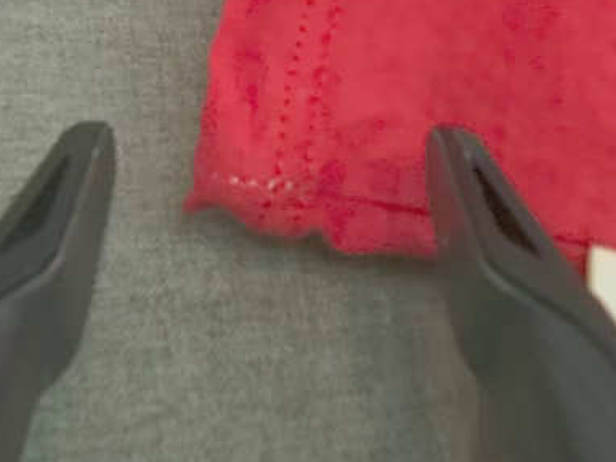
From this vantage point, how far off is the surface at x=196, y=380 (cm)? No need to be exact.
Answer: 11cm
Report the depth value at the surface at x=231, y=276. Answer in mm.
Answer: 120mm
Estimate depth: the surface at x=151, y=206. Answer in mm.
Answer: 118mm
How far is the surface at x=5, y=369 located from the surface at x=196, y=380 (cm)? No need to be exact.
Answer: 4cm
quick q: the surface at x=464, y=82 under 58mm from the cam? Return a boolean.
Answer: false
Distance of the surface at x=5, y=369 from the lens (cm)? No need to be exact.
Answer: 7cm
